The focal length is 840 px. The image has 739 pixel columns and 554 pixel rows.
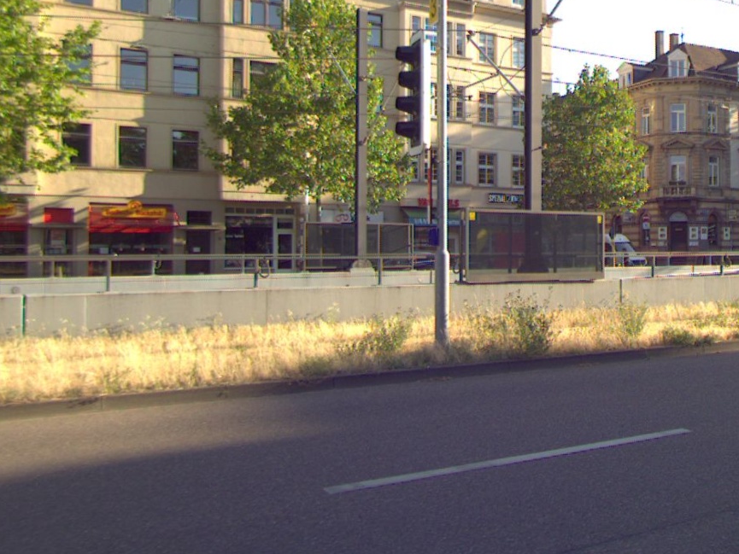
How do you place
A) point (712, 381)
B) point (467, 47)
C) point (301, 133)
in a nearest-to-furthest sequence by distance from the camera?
point (712, 381)
point (301, 133)
point (467, 47)

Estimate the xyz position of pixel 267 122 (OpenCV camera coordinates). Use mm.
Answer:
(-3755, -5693, 33219)

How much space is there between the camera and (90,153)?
39.9 meters

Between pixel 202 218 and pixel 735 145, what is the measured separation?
1533 inches

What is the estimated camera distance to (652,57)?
207 feet

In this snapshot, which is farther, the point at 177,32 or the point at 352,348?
the point at 177,32

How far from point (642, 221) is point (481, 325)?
161ft

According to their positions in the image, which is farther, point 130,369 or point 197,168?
point 197,168

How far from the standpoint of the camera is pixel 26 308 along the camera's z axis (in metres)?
11.9

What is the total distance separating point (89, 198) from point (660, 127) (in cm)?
3782

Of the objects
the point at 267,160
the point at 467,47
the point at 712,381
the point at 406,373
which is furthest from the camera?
the point at 467,47

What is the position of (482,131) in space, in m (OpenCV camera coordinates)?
(6.46, -8.00, 47.56)

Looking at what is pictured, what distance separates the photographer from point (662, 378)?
8307mm

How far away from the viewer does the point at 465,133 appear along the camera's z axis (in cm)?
4638

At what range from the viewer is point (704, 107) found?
57273 mm

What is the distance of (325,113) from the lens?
35.2 m

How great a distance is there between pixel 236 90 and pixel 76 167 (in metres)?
7.69

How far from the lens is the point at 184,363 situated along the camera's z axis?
862cm

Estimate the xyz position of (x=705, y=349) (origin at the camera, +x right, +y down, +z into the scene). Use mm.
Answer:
(4269, 911, 10261)

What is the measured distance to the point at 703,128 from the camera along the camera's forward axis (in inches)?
2238

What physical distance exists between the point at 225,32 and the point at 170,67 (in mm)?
4056

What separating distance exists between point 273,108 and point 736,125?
39.8 metres

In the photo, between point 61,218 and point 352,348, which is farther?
point 61,218
